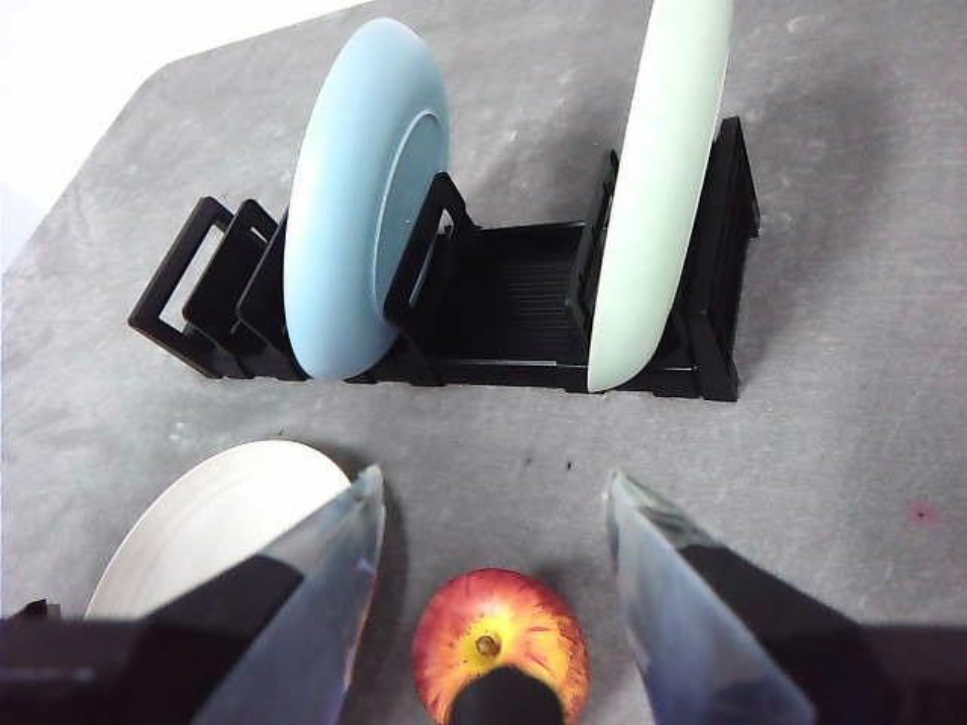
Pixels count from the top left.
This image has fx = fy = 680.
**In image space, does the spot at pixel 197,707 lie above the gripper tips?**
no

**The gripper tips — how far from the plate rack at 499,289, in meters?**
0.326

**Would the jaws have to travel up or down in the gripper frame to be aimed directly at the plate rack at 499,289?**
down

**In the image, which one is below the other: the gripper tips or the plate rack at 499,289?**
the gripper tips

